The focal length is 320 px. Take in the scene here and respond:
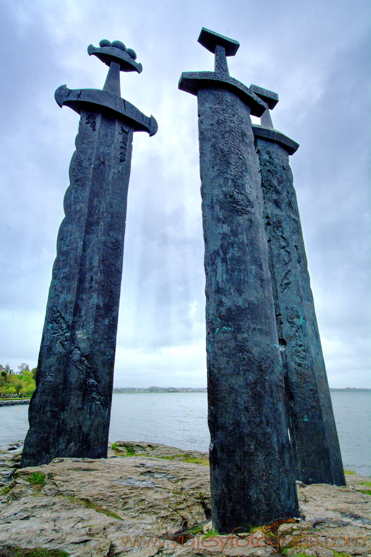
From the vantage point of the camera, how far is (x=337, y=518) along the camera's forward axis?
8.00ft

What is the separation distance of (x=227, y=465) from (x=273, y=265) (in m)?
3.42

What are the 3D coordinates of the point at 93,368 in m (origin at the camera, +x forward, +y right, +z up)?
(4.96, -1.45, -1.41)

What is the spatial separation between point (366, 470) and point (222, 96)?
36.6 ft

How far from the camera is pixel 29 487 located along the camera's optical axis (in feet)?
10.2

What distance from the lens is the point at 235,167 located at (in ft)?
11.6

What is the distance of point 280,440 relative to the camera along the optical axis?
264cm

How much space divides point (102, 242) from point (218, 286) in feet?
10.6

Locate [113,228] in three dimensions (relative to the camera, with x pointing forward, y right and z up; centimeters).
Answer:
(582, -133, 92)

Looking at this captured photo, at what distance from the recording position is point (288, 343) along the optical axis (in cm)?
484

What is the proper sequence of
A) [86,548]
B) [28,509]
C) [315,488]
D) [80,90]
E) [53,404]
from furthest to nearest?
1. [80,90]
2. [53,404]
3. [315,488]
4. [28,509]
5. [86,548]

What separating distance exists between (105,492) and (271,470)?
158 centimetres

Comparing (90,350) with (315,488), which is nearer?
(315,488)

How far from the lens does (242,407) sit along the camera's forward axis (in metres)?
2.62

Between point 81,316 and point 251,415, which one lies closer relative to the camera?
point 251,415

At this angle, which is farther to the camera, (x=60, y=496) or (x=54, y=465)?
(x=54, y=465)

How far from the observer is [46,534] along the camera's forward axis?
86.8 inches

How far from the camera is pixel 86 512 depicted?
8.46ft

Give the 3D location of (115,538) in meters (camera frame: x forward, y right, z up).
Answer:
(2.23, -0.49, -1.83)

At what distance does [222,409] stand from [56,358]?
3228mm

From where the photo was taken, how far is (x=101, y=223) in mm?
5711

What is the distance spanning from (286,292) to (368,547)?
347 centimetres

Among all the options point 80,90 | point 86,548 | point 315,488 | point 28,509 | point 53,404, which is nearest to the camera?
point 86,548
